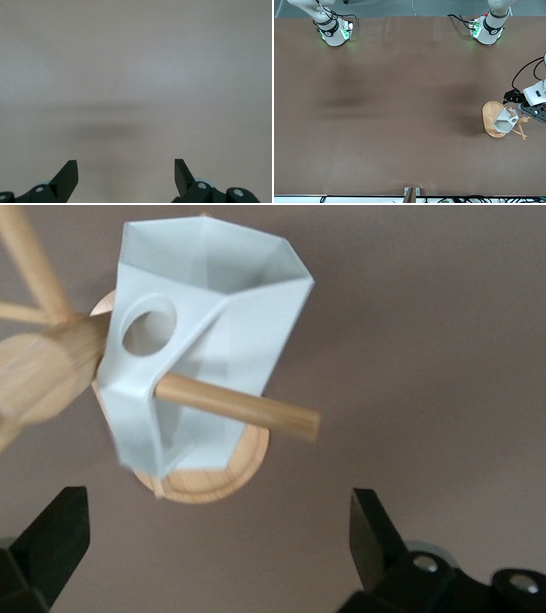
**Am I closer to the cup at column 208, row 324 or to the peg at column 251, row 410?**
The peg

